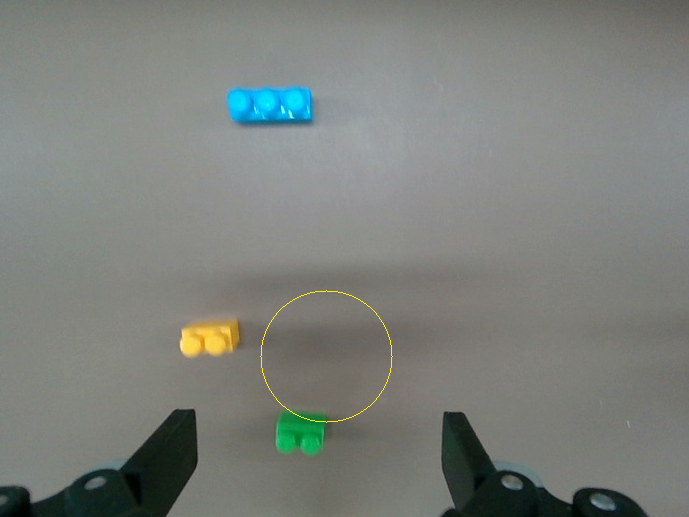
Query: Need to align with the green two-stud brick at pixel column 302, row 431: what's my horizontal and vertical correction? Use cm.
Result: left: 5.2; down: 19.6
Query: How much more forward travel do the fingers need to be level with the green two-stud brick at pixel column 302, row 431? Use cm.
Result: 37.6
